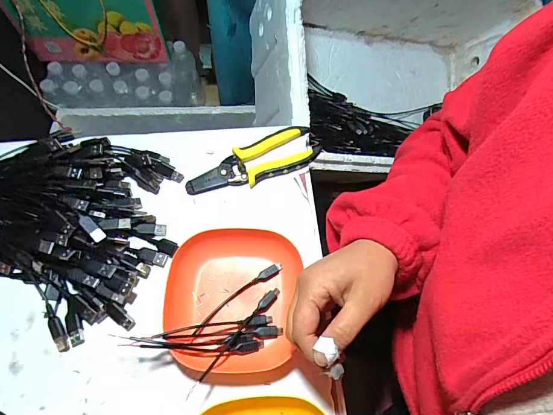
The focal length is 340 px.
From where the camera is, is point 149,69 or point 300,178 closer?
point 300,178

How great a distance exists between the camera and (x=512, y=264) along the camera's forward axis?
22.6cm

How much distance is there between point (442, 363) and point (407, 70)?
70.7 cm

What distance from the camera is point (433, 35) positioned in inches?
29.39

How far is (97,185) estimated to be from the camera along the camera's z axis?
39.4 cm

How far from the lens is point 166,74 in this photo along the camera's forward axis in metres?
0.854

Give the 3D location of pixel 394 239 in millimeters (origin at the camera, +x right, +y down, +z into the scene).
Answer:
(102, 27, 296)

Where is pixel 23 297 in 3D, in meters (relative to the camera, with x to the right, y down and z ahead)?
(-0.269, 0.096, 0.365)

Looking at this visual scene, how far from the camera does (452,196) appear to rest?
0.277 meters

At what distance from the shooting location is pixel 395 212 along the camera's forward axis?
0.987ft

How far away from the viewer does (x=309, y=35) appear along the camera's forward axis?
697 mm

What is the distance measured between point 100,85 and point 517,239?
90.0cm

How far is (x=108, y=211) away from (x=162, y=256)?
3.24 inches

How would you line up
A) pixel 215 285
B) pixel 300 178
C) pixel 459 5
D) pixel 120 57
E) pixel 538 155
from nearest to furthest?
pixel 538 155 → pixel 215 285 → pixel 300 178 → pixel 459 5 → pixel 120 57

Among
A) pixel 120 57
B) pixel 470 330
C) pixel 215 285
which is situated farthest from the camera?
pixel 120 57

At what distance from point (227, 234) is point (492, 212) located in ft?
0.794

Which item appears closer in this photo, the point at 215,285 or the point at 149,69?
the point at 215,285

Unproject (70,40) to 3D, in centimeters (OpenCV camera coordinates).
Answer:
(-46.9, -38.2, 78.3)

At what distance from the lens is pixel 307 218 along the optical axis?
46.9cm

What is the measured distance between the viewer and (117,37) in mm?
784

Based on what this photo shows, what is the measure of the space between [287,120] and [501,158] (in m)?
0.314

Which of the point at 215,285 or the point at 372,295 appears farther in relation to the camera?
the point at 215,285

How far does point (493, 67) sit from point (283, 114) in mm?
317
